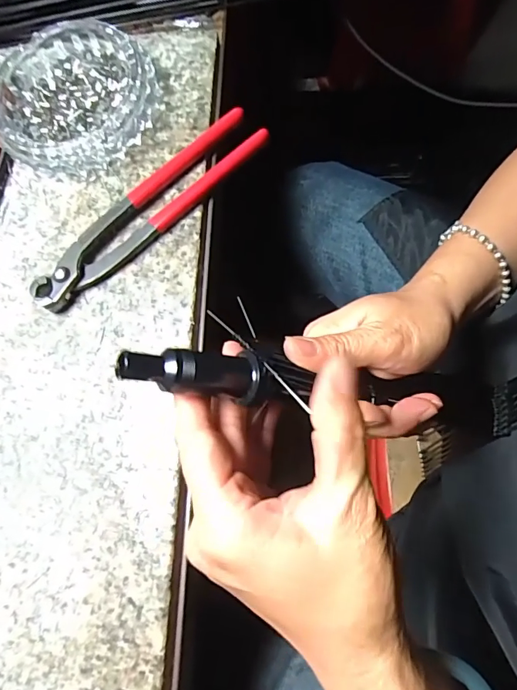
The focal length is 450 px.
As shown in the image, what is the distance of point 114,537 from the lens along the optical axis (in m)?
0.274

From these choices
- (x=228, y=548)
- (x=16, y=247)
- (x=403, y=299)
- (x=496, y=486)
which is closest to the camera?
(x=228, y=548)

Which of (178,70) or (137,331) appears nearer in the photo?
(137,331)

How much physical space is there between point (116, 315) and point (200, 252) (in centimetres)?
7.3

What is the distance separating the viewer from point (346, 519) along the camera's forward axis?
0.159m

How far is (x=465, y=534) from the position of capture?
0.975ft

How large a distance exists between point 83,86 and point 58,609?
0.372 meters

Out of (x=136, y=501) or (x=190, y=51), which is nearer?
(x=136, y=501)

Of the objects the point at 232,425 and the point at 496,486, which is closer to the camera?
the point at 232,425

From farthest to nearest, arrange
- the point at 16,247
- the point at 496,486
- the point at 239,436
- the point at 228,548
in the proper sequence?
the point at 16,247 → the point at 496,486 → the point at 239,436 → the point at 228,548

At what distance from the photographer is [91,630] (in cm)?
26.2

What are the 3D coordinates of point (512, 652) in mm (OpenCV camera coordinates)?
(124, 150, 222)

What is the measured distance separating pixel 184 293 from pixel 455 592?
0.333 meters

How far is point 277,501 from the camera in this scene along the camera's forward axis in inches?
6.56

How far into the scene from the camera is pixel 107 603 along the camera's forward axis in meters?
0.264

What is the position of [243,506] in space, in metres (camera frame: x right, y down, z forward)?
(-0.005, 0.057, 0.161)

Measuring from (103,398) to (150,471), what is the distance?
0.058m

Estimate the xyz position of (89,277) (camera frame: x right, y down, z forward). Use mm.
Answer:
(-118, -47, 316)

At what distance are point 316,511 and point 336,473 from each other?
0.016 m

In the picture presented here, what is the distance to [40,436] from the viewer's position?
298 mm

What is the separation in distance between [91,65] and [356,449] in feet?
1.201

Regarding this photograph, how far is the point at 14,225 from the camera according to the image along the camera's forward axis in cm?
34.6

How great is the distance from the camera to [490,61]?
1.471 metres
